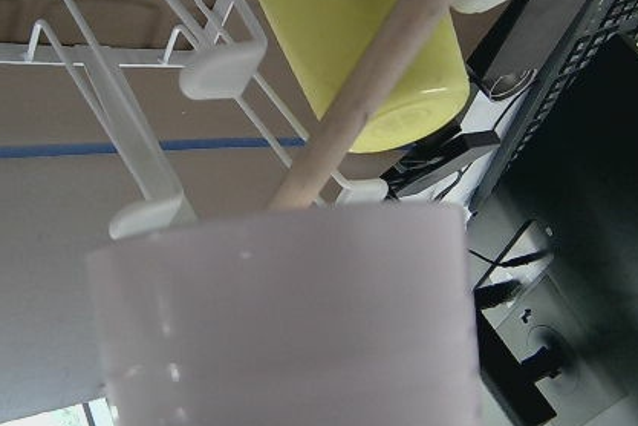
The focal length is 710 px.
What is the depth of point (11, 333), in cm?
58.1
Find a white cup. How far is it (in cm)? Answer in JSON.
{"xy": [289, 353], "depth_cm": 9.1}
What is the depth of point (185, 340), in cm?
9.6
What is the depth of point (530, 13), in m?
0.622
